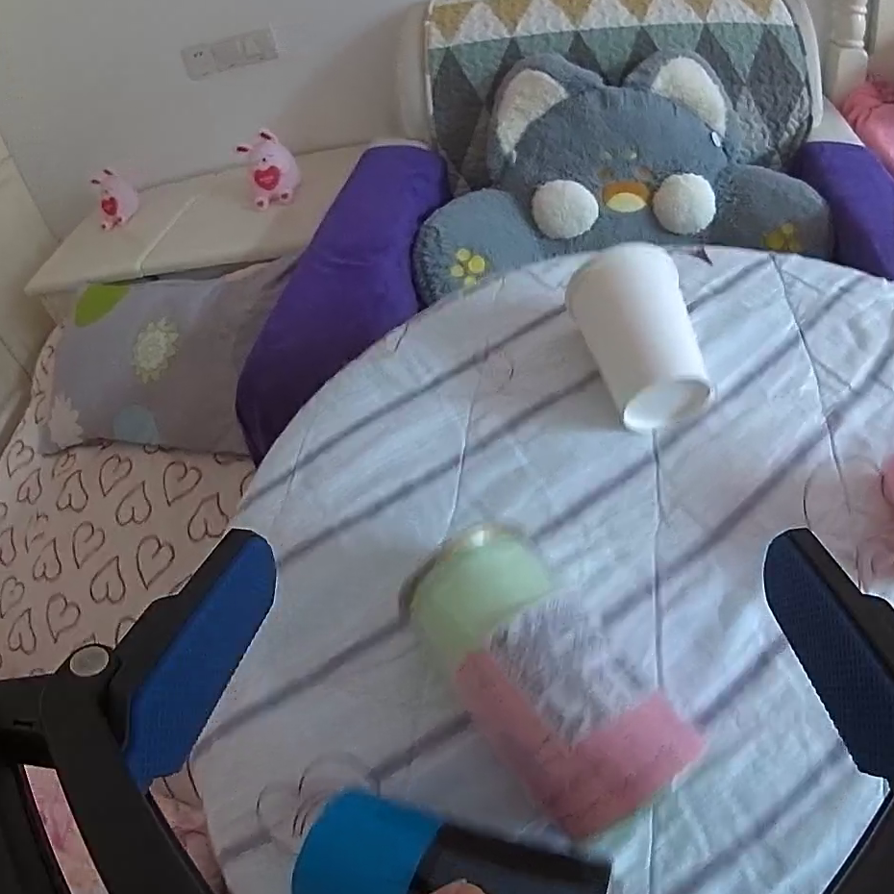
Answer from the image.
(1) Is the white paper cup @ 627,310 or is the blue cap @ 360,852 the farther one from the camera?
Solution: the white paper cup
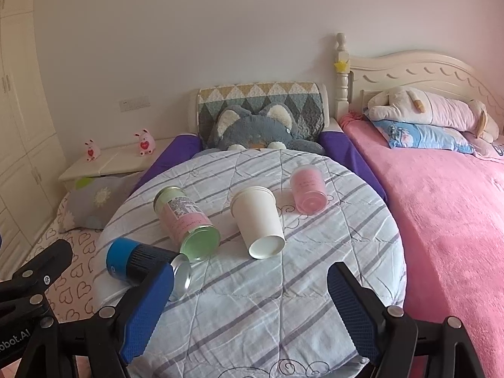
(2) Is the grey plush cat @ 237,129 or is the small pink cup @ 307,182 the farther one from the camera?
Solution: the grey plush cat
